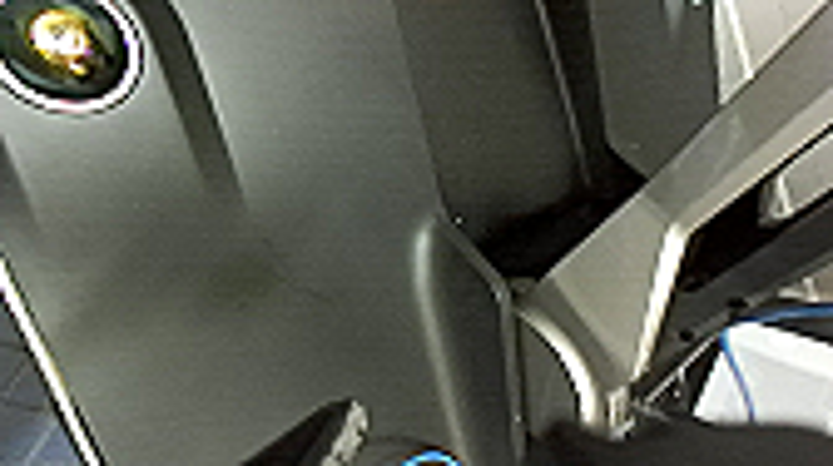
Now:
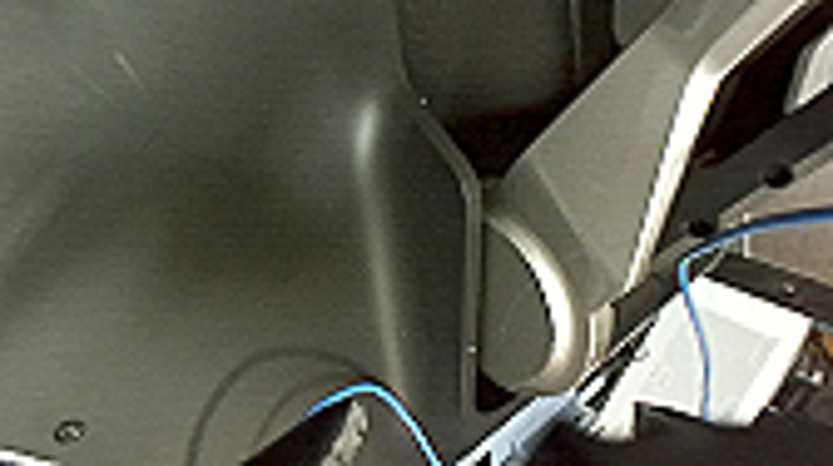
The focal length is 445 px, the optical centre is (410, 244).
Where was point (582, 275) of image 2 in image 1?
[596, 353]
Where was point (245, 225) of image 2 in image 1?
[340, 336]
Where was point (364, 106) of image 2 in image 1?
[416, 239]
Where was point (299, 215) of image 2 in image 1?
[377, 324]
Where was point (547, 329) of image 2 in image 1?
[575, 398]
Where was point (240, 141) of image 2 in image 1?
[335, 278]
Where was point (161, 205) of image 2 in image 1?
[287, 330]
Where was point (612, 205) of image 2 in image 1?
[609, 301]
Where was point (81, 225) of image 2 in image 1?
[241, 350]
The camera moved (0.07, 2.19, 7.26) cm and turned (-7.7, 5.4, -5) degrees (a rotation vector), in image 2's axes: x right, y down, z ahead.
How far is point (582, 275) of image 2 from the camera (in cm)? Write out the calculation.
Same point in image 1: (596, 353)
Lens distortion: small
Corrected for the turn = (596, 353) rotated by (7.7, -5.4, 5) degrees = (538, 302)
Disparity in x = 538 - 582 = -44 px
Pixels from centre = 538 - 410 = 128 px
Depth = (focal length × move right - pixels from centre × move ahead) / disparity = (445 × 0.07 - 128 × 7.26) / (-44) = (31.15 - 929.28) / (-44) = -898.13 / (-44) = 20.4 cm
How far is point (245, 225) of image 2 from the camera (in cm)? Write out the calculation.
Same point in image 1: (340, 336)
Lens distortion: small
Corrected for the turn = (340, 336) rotated by (7.7, -5.4, 5) degrees = (293, 268)
Disparity in x = 293 - 245 = 48 px
Pixels from centre = 293 - 410 = -117 px
Depth = (focal length × move right - pixels from centre × move ahead) / disparity = (445 × 0.07 - (-117) × 7.26) / 48 = (31.15 - (-849.42)) / 48 = 880.57 / 48 = 18.3 cm
